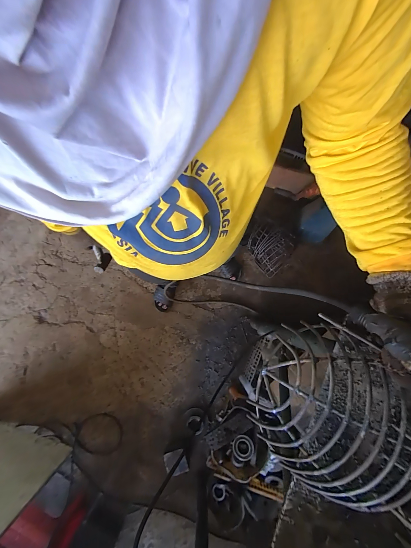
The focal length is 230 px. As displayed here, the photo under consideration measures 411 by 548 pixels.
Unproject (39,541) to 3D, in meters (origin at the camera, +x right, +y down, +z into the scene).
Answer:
(-0.673, 1.086, 0.927)

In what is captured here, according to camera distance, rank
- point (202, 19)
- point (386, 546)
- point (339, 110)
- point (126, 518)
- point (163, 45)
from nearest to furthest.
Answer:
point (202, 19)
point (163, 45)
point (339, 110)
point (386, 546)
point (126, 518)

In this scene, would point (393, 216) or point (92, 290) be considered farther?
point (92, 290)

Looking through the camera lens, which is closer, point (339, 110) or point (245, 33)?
point (245, 33)

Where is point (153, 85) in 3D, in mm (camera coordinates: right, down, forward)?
(-35, -127, 154)

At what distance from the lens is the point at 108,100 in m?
0.163

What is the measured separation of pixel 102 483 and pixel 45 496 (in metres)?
0.240

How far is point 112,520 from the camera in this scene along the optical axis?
1057mm

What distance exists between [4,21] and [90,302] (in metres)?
1.314

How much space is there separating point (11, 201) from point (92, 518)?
1.489 metres

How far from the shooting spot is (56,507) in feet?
3.341

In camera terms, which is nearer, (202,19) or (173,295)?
(202,19)

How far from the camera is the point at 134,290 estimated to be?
1271 millimetres

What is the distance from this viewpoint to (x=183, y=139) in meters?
0.155

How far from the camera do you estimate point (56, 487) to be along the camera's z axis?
3.488 ft

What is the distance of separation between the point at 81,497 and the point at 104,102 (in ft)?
4.968

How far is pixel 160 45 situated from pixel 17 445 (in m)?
1.490

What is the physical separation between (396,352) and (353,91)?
0.255 m

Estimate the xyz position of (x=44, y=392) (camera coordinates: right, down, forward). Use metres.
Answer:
(-0.833, 0.614, 1.187)

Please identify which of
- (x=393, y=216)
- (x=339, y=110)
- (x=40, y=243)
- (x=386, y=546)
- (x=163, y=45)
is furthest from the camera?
(x=40, y=243)

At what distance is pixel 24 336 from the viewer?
1219mm

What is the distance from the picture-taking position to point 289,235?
122.3cm

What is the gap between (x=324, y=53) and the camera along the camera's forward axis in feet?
0.529
